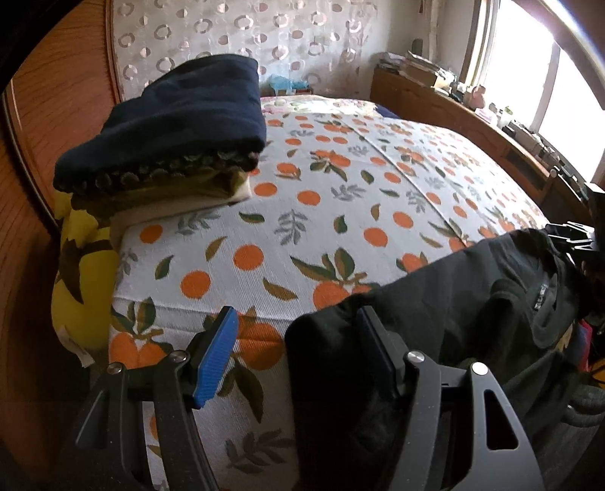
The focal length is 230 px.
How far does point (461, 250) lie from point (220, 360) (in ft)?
0.604

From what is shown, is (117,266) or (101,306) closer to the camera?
(117,266)

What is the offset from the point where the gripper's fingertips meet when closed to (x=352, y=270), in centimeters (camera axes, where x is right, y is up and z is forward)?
(3.6, 2.5, 1.6)

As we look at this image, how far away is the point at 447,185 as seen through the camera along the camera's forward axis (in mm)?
232

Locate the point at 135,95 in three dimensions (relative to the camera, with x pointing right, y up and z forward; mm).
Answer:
(-1278, 1263, 1186)

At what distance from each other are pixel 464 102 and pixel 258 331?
2.001 metres

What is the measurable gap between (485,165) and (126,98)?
2200mm

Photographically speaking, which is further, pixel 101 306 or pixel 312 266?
pixel 101 306

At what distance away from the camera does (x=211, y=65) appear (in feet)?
0.647

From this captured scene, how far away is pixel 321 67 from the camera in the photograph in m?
1.475

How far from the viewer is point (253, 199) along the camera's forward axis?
0.590ft

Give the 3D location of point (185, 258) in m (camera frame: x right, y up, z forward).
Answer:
(-0.073, -0.003, 0.141)

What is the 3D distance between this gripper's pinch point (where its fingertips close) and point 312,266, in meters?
0.034

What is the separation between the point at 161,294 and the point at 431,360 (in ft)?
0.469

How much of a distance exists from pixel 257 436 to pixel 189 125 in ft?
0.591

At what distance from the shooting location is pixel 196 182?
0.151 m

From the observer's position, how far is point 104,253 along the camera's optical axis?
226 millimetres

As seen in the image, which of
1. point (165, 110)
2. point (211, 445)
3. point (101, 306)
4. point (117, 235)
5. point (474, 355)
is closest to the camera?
point (211, 445)

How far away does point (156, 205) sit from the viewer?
0.508 ft

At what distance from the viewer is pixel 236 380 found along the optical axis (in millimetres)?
100

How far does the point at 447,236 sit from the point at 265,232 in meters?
0.156

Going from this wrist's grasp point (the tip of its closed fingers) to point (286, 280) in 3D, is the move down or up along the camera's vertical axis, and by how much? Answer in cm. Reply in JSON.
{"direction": "up", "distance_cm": 2.0}

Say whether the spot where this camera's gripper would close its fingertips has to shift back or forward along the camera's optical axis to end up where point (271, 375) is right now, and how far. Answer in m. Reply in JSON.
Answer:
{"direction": "back", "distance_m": 0.027}

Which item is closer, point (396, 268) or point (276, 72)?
point (396, 268)

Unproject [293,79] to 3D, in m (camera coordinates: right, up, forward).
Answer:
(-0.021, 1.448, 1.531)

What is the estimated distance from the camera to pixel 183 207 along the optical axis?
162 mm

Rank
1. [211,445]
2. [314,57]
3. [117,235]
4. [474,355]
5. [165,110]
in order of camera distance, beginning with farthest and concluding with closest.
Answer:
[314,57]
[117,235]
[165,110]
[474,355]
[211,445]
